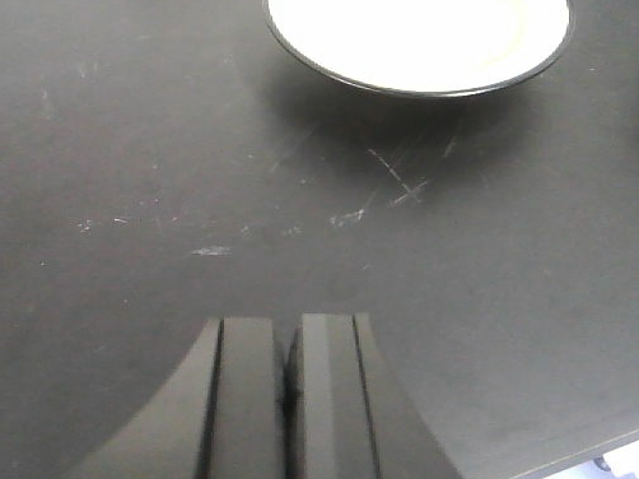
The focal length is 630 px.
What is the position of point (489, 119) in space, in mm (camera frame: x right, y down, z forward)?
(126, -89, 470)

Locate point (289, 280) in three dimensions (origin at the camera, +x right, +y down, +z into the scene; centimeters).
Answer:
(-1.8, 2.4, 37.2)

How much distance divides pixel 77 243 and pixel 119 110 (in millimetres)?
129

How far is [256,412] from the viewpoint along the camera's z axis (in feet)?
0.307

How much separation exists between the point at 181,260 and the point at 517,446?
0.209 m

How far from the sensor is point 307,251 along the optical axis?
15.21 inches

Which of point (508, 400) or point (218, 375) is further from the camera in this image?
point (508, 400)

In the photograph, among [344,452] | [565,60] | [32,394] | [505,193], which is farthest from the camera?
[565,60]

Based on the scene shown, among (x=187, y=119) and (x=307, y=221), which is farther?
(x=187, y=119)

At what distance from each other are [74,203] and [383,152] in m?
0.214

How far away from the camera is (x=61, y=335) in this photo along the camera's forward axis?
350mm

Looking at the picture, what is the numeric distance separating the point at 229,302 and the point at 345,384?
0.262m

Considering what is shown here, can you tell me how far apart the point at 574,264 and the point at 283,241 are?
175 millimetres

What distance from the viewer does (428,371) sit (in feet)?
1.121

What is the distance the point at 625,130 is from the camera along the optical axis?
460 mm

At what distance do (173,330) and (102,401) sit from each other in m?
0.051

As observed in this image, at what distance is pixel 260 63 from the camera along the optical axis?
0.510 m

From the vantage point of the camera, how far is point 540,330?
359mm

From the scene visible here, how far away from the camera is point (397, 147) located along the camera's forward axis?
0.448 m

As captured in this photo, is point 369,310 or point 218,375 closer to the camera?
point 218,375

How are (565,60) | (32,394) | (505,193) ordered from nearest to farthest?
(32,394) → (505,193) → (565,60)

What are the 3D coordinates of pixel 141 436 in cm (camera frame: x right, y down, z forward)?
(-2.4, 2.6, 8.5)

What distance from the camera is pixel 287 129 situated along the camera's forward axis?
457 millimetres
